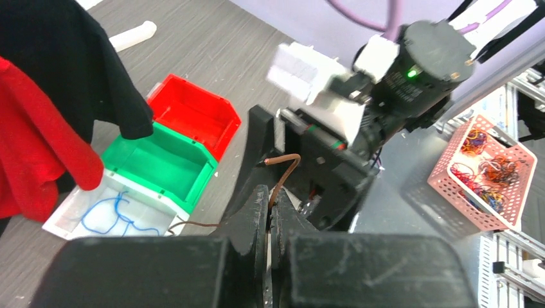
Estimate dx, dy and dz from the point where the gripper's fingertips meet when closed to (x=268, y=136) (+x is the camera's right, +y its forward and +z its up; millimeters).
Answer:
(0, 71, 33)

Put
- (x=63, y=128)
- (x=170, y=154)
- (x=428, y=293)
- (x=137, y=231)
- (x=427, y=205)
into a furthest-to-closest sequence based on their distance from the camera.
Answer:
(x=427, y=205)
(x=170, y=154)
(x=137, y=231)
(x=63, y=128)
(x=428, y=293)

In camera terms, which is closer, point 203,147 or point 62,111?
point 62,111

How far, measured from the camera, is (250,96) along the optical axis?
721 millimetres

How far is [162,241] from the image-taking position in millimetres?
34

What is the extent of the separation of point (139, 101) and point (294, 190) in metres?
0.266

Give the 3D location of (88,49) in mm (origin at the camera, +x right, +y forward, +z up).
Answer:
(-206, 309, 119)

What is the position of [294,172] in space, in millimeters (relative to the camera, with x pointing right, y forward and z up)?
(19, 242, -15)

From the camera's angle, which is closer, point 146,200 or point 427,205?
point 146,200

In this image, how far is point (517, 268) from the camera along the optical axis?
712 mm

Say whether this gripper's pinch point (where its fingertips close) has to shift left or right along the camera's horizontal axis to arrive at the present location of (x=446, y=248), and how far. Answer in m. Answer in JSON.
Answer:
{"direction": "right", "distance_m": 0.024}

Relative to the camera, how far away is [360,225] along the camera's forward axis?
2.109ft

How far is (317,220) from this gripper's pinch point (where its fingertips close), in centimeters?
7.2

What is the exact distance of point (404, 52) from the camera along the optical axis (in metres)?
0.190

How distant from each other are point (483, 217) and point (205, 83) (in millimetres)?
777

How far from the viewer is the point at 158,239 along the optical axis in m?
0.034

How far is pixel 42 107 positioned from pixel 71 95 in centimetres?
5.7

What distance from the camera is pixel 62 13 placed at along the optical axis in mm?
278

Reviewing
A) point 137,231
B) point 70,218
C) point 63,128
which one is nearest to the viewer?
point 63,128

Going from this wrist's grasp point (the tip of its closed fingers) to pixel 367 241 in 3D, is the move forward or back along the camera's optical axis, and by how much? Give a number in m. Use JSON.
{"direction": "back", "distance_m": 0.115}

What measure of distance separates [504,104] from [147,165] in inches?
48.17

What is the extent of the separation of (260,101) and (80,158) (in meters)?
0.441

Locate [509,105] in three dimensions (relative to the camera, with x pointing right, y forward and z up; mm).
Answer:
(889, 1027, 188)

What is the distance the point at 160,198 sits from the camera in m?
0.476

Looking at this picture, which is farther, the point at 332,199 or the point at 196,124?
the point at 196,124

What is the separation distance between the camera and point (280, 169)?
10.04 inches

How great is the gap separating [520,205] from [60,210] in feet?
3.233
